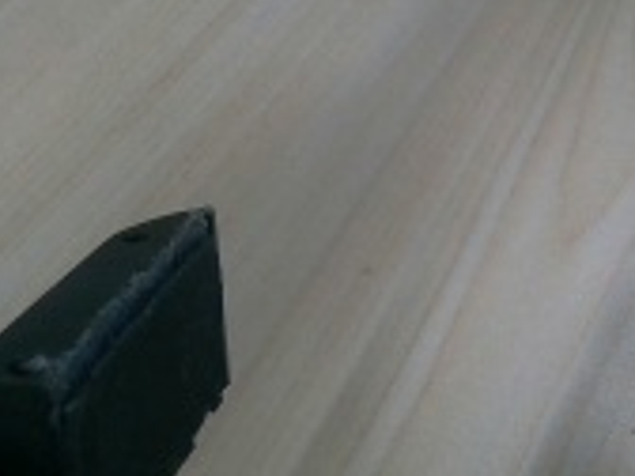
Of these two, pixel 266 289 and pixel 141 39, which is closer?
pixel 266 289

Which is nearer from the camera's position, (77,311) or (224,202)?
(77,311)

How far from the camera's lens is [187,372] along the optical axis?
85 mm

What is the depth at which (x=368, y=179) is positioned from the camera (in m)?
0.152

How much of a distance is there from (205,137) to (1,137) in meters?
0.035

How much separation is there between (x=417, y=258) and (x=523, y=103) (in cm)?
4.1

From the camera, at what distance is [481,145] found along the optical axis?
0.155 meters

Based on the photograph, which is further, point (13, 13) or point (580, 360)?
point (13, 13)

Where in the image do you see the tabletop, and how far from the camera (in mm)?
[425,35], 167 mm

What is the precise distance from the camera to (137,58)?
0.538ft

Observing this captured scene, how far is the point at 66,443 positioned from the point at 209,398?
0.086 ft

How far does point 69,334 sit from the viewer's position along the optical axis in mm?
71

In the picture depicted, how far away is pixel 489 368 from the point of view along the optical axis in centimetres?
13.5

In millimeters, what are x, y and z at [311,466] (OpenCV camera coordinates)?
(0, 35, 129)

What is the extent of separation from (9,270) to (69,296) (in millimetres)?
72

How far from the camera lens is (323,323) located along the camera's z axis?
14.0cm

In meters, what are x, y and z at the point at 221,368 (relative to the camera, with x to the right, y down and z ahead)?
(-0.010, 0.014, 0.094)

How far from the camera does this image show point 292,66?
163 millimetres
